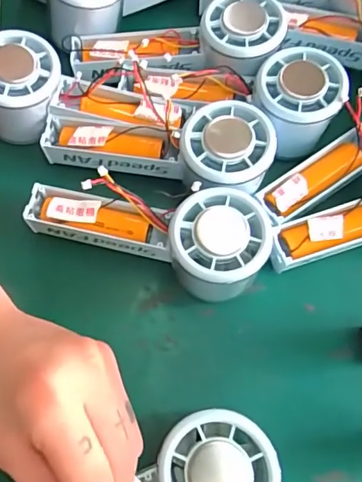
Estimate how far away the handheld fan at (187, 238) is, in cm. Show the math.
Edges: (35, 185), (257, 276)
Actual size ≈ 15.4 cm
Apparent size = √((257 − 35)² + (276 − 185)²) = 240 px
Focal length ≈ 490 px
Distance from the camera = focal length × actual size / apparent size = 490 × 15.4 / 240 = 31.4 cm
